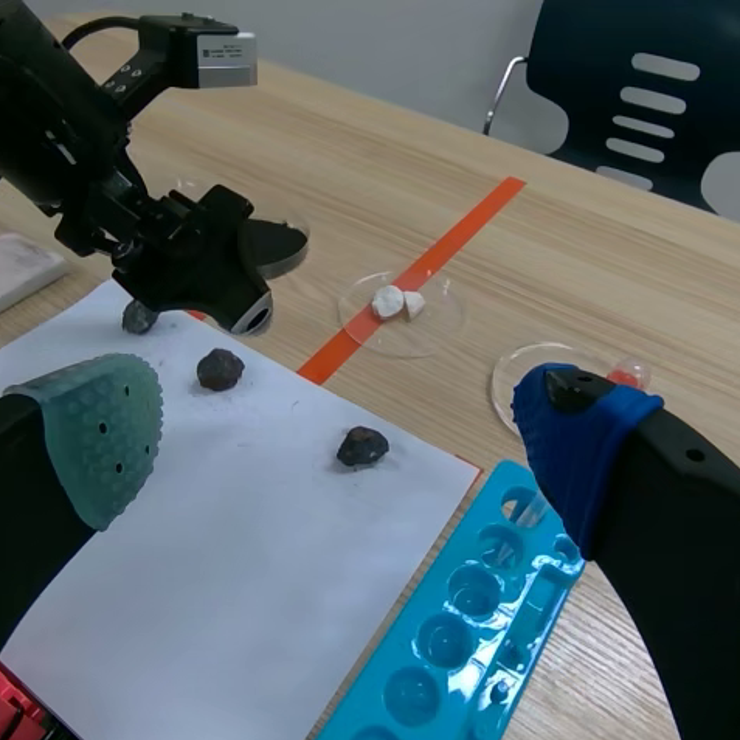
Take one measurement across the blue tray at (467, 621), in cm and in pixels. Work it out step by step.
Real size ≈ 6.2 cm
Edges: (410, 599), (528, 678)
Apparent size = sqrt((528 - 410)^2 + (678 - 599)^2) = 142 px
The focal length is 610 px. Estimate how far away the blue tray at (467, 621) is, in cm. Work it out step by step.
Depth = focal length * real size / apparent size = 610 * 6.2 / 142 = 26.6 cm
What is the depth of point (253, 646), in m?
0.279
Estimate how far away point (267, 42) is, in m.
1.256
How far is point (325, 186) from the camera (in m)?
0.554
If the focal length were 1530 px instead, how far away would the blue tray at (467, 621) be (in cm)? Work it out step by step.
Depth = focal length * real size / apparent size = 1530 * 6.2 / 142 = 66.8 cm
